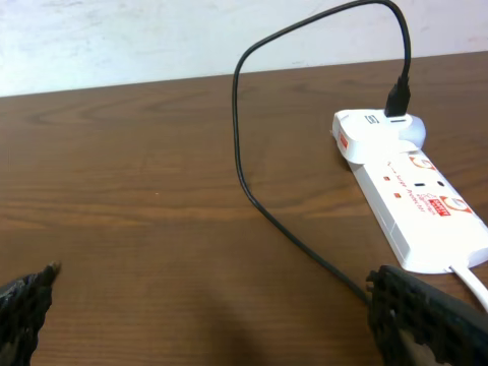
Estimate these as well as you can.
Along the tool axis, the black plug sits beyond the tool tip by 22.2 centimeters.
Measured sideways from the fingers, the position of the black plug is 17.4 centimeters to the right.
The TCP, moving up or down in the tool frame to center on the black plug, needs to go 2.3 centimeters up.
